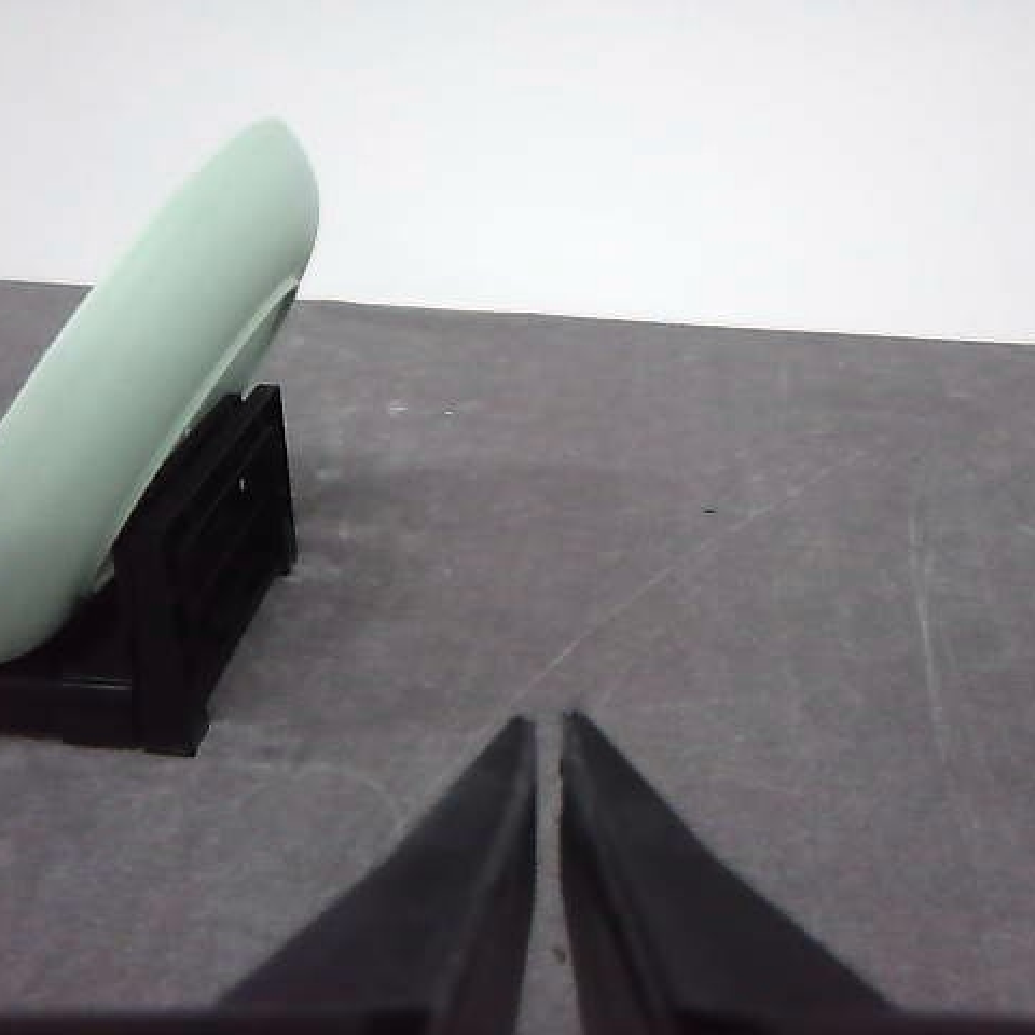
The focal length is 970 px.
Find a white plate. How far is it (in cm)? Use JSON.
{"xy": [171, 335], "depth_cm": 23.7}
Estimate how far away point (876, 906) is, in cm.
26.8
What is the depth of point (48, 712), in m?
0.304
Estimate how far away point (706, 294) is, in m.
0.709
